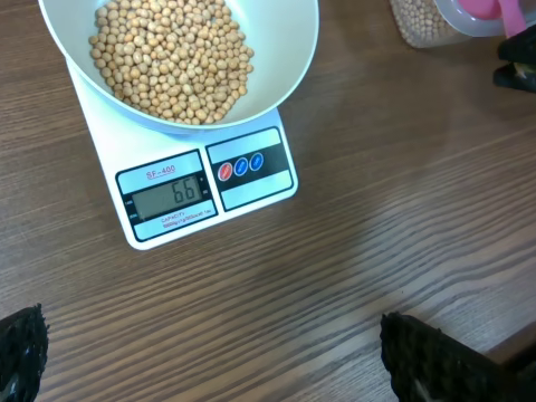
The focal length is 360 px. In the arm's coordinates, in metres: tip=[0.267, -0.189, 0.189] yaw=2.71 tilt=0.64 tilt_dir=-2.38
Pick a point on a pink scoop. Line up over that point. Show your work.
Pink scoop: at (514, 20)
Spot straight below the gripper: (154, 275)
Gap right in the picture ≈ 0.298 m
Gap up in the picture ≈ 0.225 m
Picture right, in the arm's axes = (cos(yaw), sin(yaw)) = (cos(2.71), sin(2.71)) = (-0.908, 0.418)
Picture up, in the arm's axes = (-sin(yaw), cos(yaw)) = (-0.418, -0.908)
Move = gap right · picture right + gap up · picture up = 0.298 · (-0.908, 0.418) + 0.225 · (-0.418, -0.908) = (-0.365, -0.080) m
Goal = tip + move = (0.267, -0.189) + (-0.365, -0.080) = (-0.098, -0.269) m
Distance to move = √((-0.365)² + (-0.080)²) = 0.374 m
Lined up to begin with (within 0.02 m)? 0.374 ≥ 0.02, so no
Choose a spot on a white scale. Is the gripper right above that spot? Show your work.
White scale: at (189, 180)
Spot straight below the gripper: (154, 275)
Gap right in the picture ≈ 0.023 m
Gap up in the picture ≈ 0.074 m
Picture right, in the arm's axes = (cos(yaw), sin(yaw)) = (cos(2.71), sin(2.71)) = (-0.908, 0.418)
Picture up, in the arm's axes = (-sin(yaw), cos(yaw)) = (-0.418, -0.908)
Move = gap right · picture right + gap up · picture up = 0.023 · (-0.908, 0.418) + 0.074 · (-0.418, -0.908) = (-0.052, -0.058) m
Goal = tip + move = (0.267, -0.189) + (-0.052, -0.058) = (0.215, -0.247) m
Distance to move = √((-0.052)² + (-0.058)²) = 0.078 m
Lined up (within 0.02 m)? 0.078 ≥ 0.02, so no
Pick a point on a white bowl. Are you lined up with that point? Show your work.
White bowl: at (278, 21)
Spot straight below the gripper: (154, 275)
Gap right in the picture ≈ 0.077 m
Gap up in the picture ≈ 0.187 m
Picture right, in the arm's axes = (cos(yaw), sin(yaw)) = (cos(2.71), sin(2.71)) = (-0.908, 0.418)
Picture up, in the arm's axes = (-sin(yaw), cos(yaw)) = (-0.418, -0.908)
Move = gap right · picture right + gap up · picture up = 0.077 · (-0.908, 0.418) + 0.187 · (-0.418, -0.908) = (-0.148, -0.138) m
Goal = tip + move = (0.267, -0.189) + (-0.148, -0.138) = (0.119, -0.327) m
Distance to move = √((-0.148)² + (-0.138)²) = 0.202 m
Lined up (within 0.02 m)? 0.202 ≥ 0.02, so no
